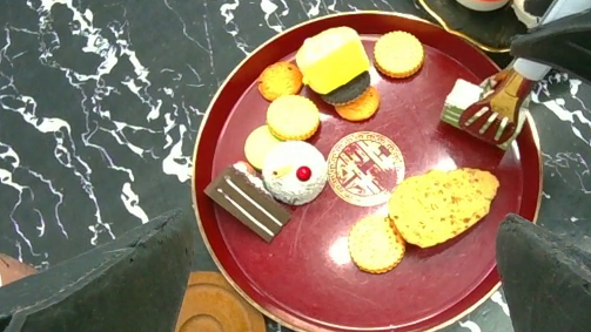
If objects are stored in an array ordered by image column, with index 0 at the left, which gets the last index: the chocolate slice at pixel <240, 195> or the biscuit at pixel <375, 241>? the biscuit
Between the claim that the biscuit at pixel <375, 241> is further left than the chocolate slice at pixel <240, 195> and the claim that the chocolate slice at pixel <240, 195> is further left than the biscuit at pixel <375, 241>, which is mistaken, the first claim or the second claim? the first claim
